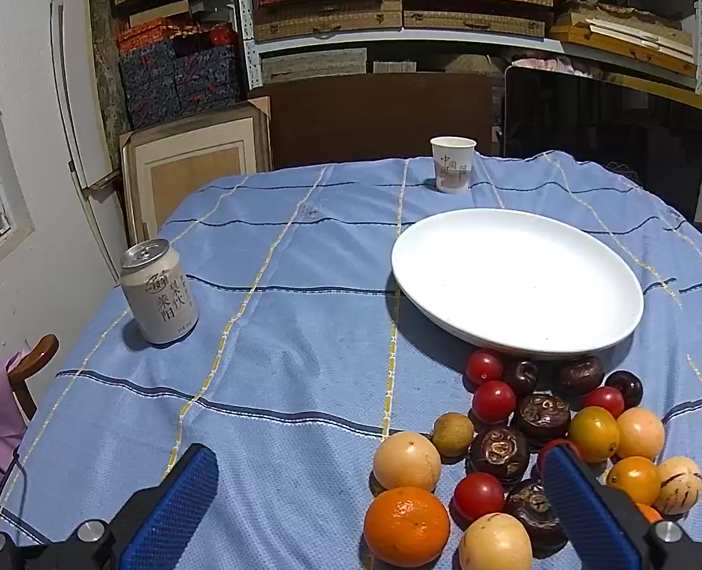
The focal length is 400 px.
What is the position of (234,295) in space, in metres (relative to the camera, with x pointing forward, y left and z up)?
(0.417, 0.126, -0.009)

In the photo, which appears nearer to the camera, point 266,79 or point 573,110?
point 573,110

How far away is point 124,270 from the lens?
0.323 meters

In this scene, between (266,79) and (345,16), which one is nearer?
(345,16)

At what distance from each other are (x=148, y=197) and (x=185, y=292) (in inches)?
52.33

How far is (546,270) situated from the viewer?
1.307 feet

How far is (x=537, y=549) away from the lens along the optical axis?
0.558 feet

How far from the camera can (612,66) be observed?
3.971ft

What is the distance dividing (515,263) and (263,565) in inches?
14.88

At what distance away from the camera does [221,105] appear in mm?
1431

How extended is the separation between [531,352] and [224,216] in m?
0.500

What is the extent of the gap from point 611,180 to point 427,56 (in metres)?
0.976

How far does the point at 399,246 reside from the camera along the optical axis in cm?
39.6

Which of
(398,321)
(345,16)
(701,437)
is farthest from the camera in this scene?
(345,16)

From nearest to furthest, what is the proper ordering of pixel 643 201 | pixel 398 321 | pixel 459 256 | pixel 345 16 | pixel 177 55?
pixel 398 321
pixel 459 256
pixel 643 201
pixel 345 16
pixel 177 55

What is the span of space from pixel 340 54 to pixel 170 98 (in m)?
0.714

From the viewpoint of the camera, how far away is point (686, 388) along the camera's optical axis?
24.3 centimetres

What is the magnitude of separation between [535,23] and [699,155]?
0.926 m

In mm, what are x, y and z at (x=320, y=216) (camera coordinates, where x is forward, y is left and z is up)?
(568, 44, 99)

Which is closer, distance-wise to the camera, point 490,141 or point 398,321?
point 398,321

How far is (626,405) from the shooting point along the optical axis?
23.0 centimetres

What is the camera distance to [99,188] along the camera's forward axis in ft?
4.441

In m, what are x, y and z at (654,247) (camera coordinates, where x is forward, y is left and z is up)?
(0.413, -0.396, 0.065)
